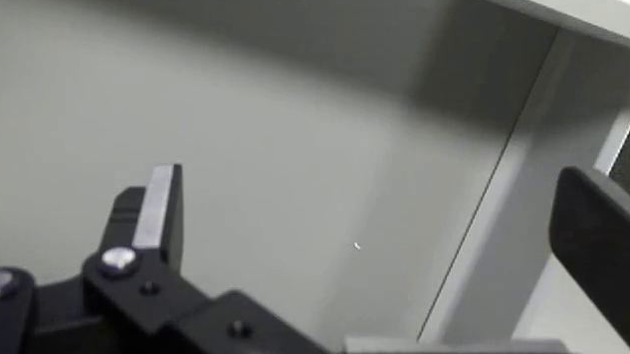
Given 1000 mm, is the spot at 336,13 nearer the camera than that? yes
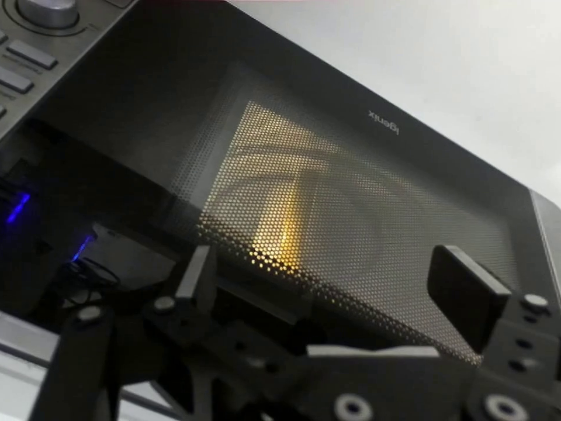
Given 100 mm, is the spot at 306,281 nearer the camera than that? no
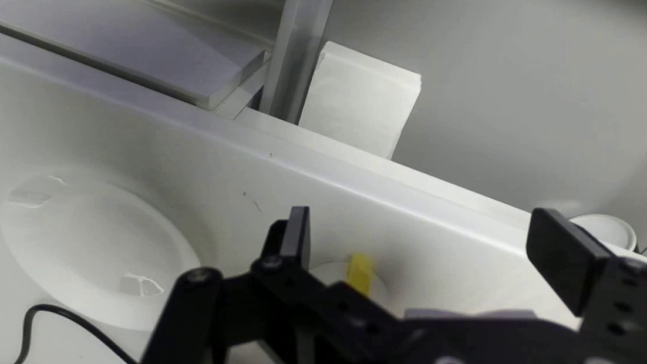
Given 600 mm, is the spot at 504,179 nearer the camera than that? yes
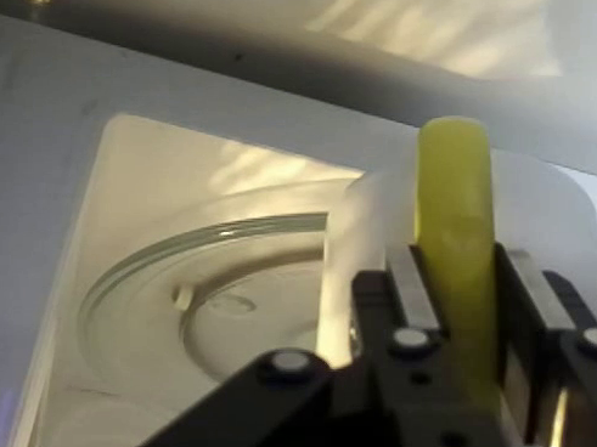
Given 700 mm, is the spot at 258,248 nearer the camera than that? yes
